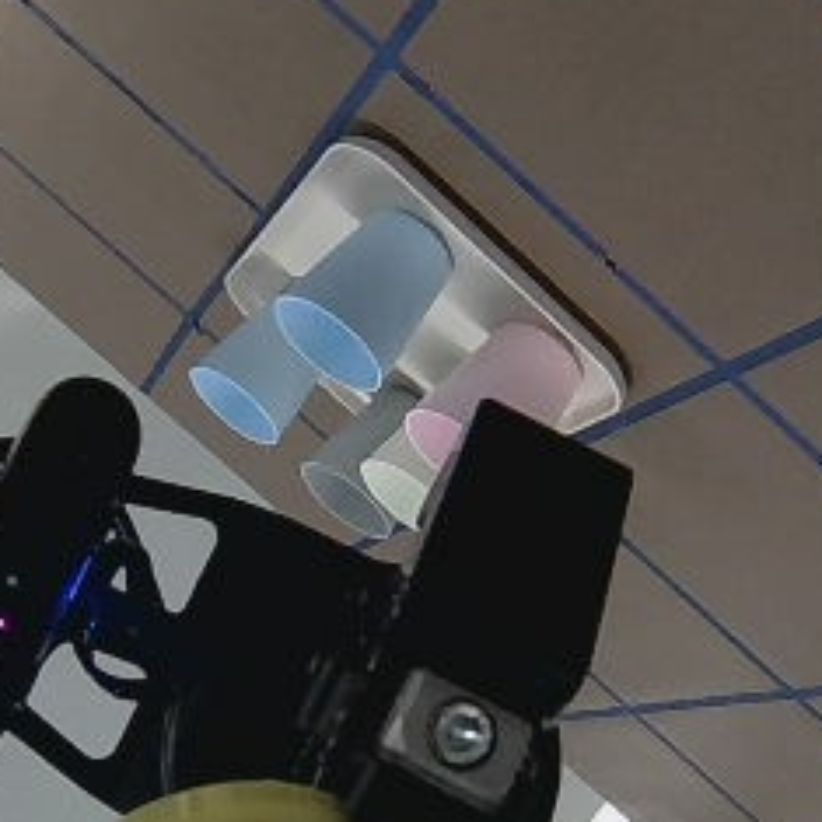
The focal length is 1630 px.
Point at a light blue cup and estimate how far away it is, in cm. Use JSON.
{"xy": [351, 309], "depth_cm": 89.7}
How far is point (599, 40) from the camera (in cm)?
70.3
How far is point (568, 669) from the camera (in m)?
0.223
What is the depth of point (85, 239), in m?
1.288
